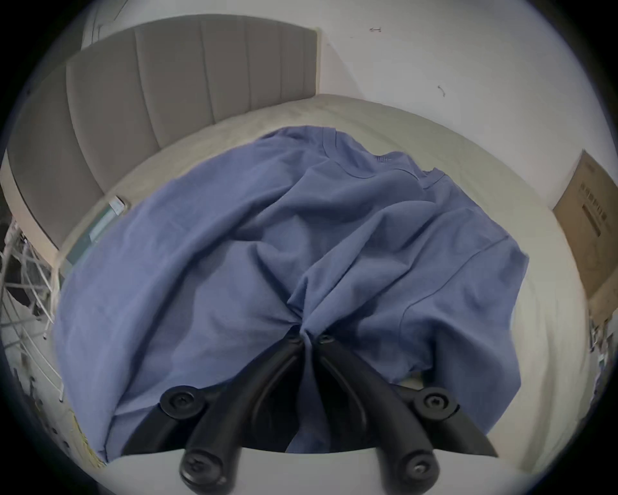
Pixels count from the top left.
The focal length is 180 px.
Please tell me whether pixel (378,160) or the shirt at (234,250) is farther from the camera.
Pixel (378,160) is the more distant one.
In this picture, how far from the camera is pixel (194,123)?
That's 31.6 centimeters.
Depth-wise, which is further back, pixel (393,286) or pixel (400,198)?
The more distant is pixel (400,198).
